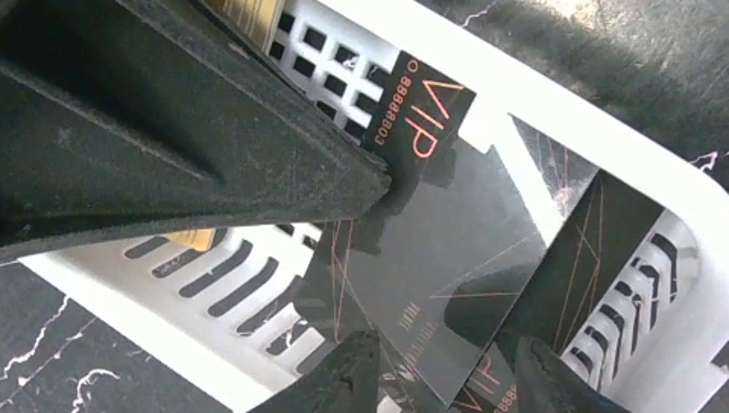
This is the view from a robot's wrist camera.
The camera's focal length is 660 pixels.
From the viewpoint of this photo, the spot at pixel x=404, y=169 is 159 mm away.
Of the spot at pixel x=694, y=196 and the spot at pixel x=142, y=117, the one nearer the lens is the spot at pixel x=694, y=196.
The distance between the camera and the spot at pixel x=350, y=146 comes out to 147 mm.
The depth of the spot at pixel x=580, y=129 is 114 mm.
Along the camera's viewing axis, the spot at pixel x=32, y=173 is 135 mm out.
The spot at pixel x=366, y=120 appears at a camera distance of 165 mm.
